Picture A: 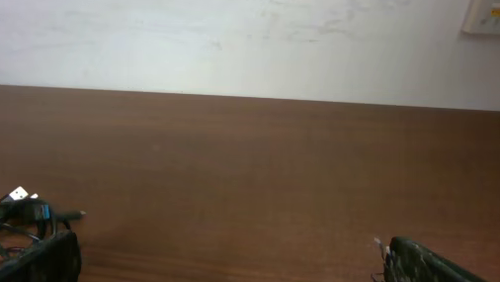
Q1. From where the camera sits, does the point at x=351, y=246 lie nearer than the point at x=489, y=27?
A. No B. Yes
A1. B

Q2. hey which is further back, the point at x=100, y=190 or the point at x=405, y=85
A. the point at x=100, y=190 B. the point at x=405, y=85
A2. B

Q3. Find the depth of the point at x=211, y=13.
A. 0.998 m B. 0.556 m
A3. B

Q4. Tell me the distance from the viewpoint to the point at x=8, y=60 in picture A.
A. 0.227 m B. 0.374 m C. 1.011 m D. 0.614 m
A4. D

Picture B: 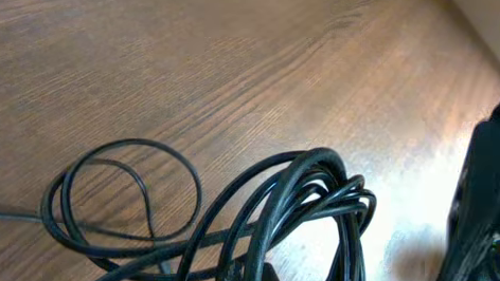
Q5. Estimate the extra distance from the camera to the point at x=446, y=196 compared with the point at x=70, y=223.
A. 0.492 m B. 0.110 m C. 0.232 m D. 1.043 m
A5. C

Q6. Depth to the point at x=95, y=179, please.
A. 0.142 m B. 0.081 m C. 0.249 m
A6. C

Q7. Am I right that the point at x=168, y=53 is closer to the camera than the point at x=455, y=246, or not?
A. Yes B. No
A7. B

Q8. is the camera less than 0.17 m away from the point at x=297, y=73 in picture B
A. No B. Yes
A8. A

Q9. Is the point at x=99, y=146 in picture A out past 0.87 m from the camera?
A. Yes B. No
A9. B

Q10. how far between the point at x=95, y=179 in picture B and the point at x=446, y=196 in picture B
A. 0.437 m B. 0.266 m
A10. A

